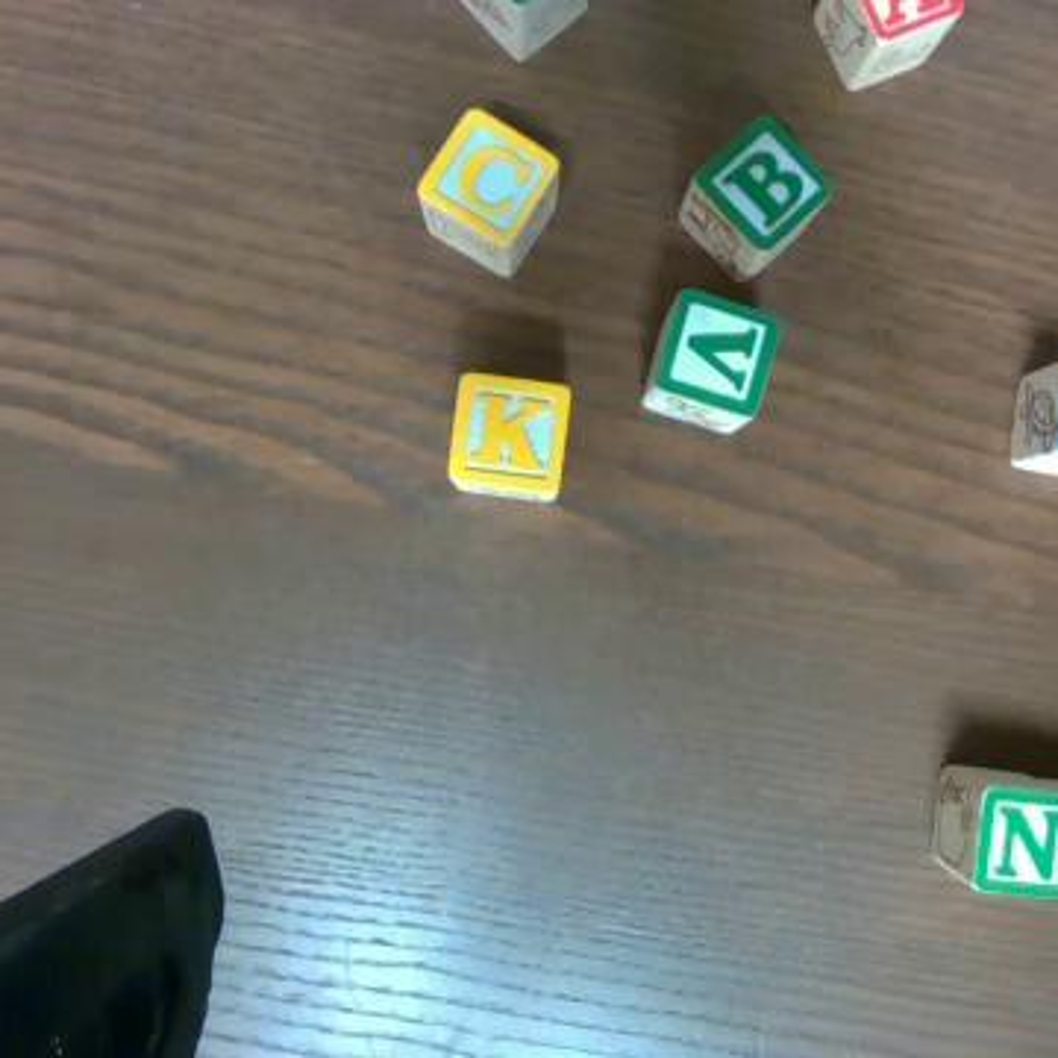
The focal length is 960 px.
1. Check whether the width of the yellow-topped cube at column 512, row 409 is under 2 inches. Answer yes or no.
Yes.
